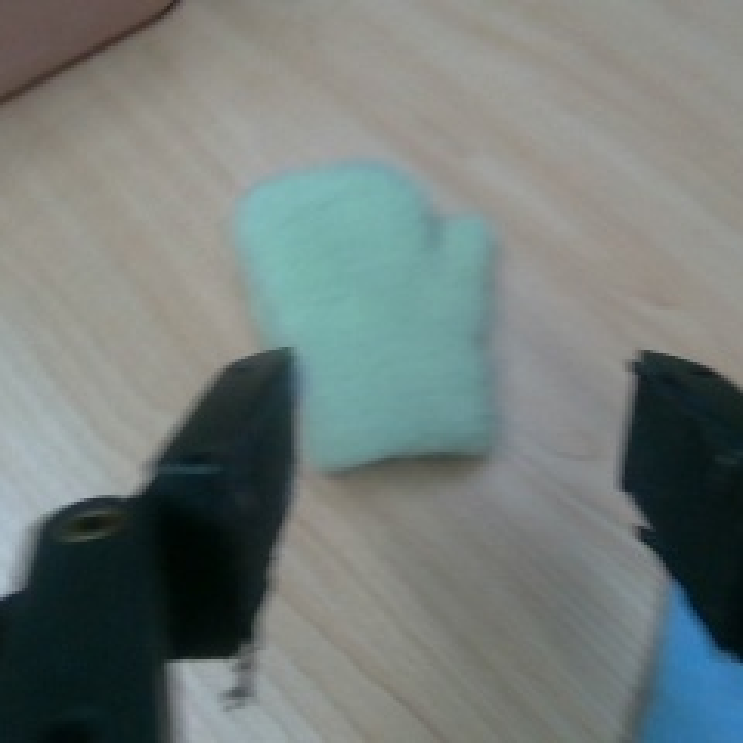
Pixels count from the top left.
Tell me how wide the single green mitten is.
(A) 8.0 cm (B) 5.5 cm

A

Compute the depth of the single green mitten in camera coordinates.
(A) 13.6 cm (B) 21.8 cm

B

